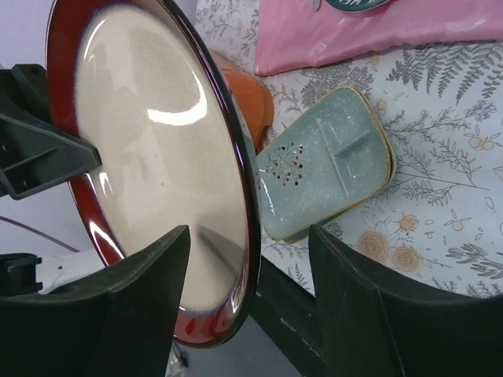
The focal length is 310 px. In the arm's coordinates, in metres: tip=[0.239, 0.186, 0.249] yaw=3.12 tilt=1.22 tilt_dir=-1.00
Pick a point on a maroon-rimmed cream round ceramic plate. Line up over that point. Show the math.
Maroon-rimmed cream round ceramic plate: at (137, 84)
Where the gripper would land: (248, 231)
Error right in the picture ≈ -0.036 m
Error up in the picture ≈ 0.073 m
Picture right, in the arm's axes = (cos(yaw), sin(yaw)) = (cos(3.12), sin(3.12)) = (-1.000, 0.022)
Picture up, in the arm's axes = (-sin(yaw), cos(yaw)) = (-0.022, -1.000)
Move = error right × picture right + error up × picture up = -0.036 × (-1.000, 0.022) + 0.073 × (-0.022, -1.000) = (0.034, -0.074) m
Target = tip + move = (0.239, 0.186) + (0.034, -0.074) = (0.273, 0.112) m
Distance to move = √(0.034² + (-0.074)²) = 0.081 m
Lined up already (within 0.02 m)? 0.081 ≥ 0.02, so no
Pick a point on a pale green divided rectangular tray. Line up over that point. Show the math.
Pale green divided rectangular tray: at (332, 160)
Where the gripper would land: (248, 231)
Error right in the picture ≈ -0.130 m (measured in the arm's xy plane; from this camera angle, the point appears right of the landing spot)
Error up in the picture ≈ 0.061 m
Picture right, in the arm's axes = (cos(yaw), sin(yaw)) = (cos(3.12), sin(3.12)) = (-1.000, 0.022)
Picture up, in the arm's axes = (-sin(yaw), cos(yaw)) = (-0.022, -1.000)
Move = error right × picture right + error up × picture up = -0.130 × (-1.000, 0.022) + 0.061 × (-0.022, -1.000) = (0.129, -0.064) m
Target = tip + move = (0.239, 0.186) + (0.129, -0.064) = (0.368, 0.122) m
Distance to move = √(0.129² + (-0.064)²) = 0.144 m
Lined up already (within 0.02 m)? 0.144 ≥ 0.02, so no
